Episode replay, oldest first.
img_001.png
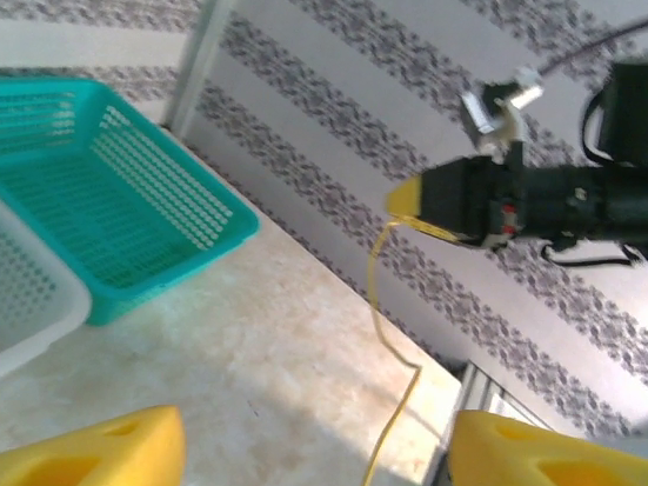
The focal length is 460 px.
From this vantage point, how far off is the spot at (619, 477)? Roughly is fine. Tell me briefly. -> The spot at (619, 477) is at a depth of 65 mm.
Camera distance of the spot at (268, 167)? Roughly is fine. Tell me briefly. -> The spot at (268, 167) is at a depth of 885 mm.
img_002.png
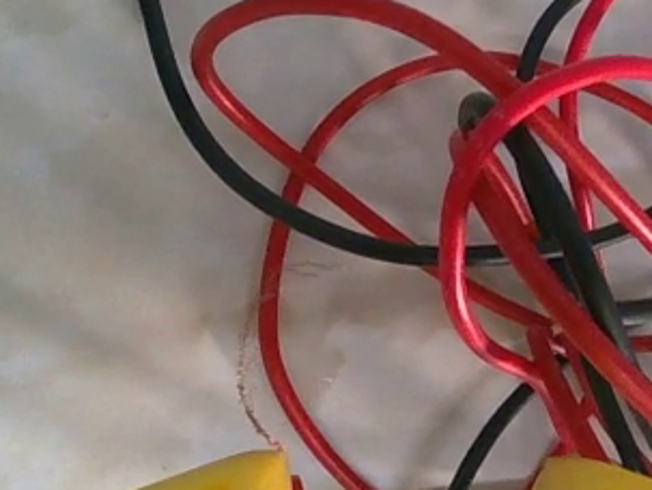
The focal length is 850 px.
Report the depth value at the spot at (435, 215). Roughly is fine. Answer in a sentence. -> The spot at (435, 215) appears at a camera distance of 156 mm.
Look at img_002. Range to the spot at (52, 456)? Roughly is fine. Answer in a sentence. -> The spot at (52, 456) appears at a camera distance of 142 mm.
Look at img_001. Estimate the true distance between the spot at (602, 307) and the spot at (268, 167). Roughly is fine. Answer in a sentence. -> Measured point to point, the spot at (602, 307) and the spot at (268, 167) are 607 mm apart.
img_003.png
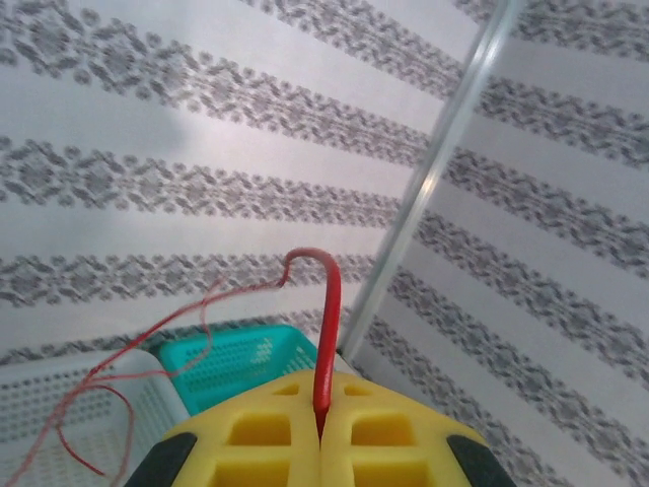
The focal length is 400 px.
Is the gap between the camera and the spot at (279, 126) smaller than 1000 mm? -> yep
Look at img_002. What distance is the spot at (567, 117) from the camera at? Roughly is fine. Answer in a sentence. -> The distance from the camera to the spot at (567, 117) is 153 mm.
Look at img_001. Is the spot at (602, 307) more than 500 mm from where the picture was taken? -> yep
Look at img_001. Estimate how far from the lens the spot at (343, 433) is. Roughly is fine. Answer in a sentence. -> In camera coordinates, the spot at (343, 433) has a depth of 571 mm.
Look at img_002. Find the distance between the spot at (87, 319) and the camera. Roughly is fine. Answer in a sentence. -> Seen from the camera, the spot at (87, 319) lies at a depth of 142 mm.
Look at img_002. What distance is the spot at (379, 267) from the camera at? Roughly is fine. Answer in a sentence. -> Looking through the camera, the spot at (379, 267) is about 154 mm away.
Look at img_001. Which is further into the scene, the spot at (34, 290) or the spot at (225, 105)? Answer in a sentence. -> As for the spot at (34, 290) and the spot at (225, 105), the farther away is the spot at (225, 105).
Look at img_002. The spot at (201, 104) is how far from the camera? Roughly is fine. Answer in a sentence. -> In camera coordinates, the spot at (201, 104) has a depth of 143 mm.
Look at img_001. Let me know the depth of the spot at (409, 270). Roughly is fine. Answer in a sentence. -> The camera sees the spot at (409, 270) at a depth of 820 mm.
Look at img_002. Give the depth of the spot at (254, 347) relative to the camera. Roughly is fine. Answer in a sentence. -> Along the camera's viewing axis, the spot at (254, 347) is 149 mm out.
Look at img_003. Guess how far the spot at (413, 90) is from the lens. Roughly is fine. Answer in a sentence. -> From the look of it, the spot at (413, 90) is 681 mm from the camera.
